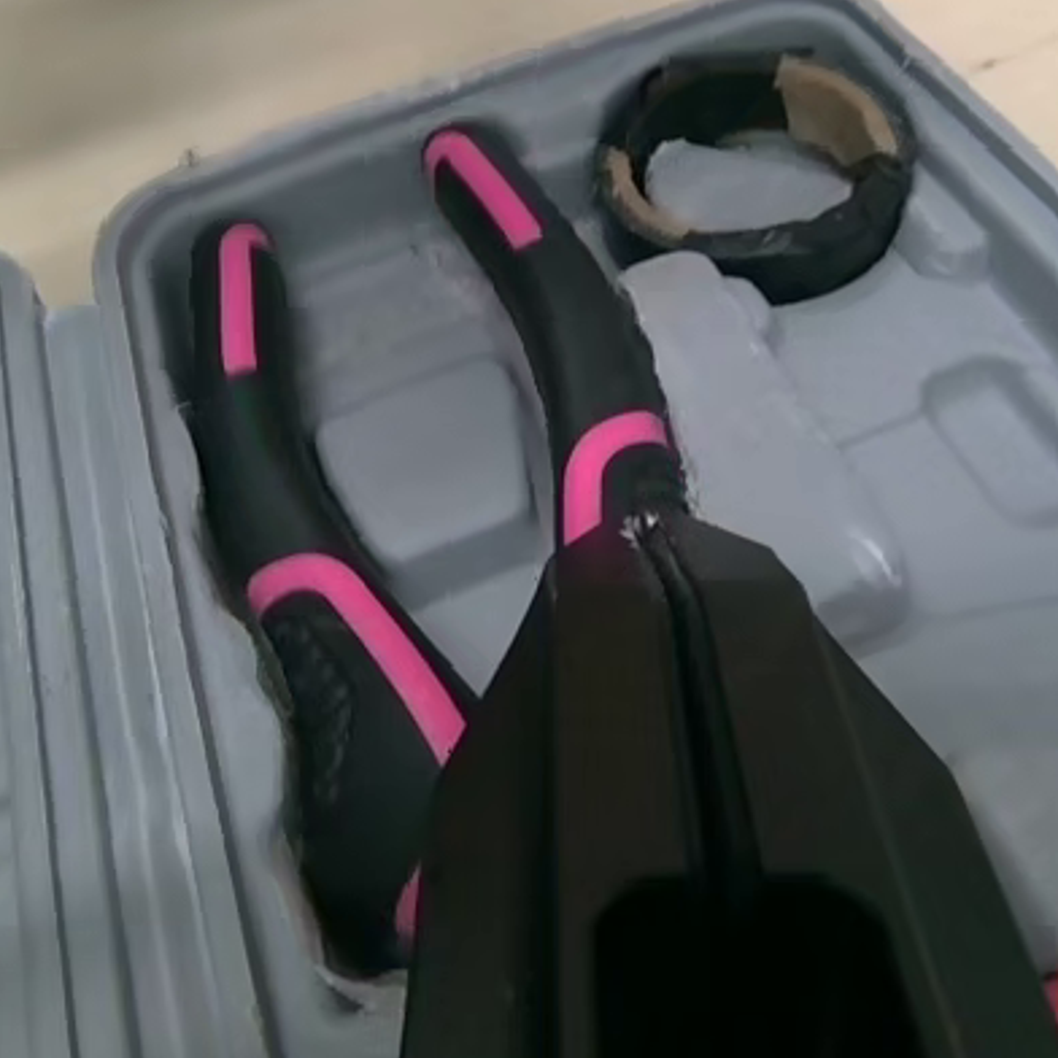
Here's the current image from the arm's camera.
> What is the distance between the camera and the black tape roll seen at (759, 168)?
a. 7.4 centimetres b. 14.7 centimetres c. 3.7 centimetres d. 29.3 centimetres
b
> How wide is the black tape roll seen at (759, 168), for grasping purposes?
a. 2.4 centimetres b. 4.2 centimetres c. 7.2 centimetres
b
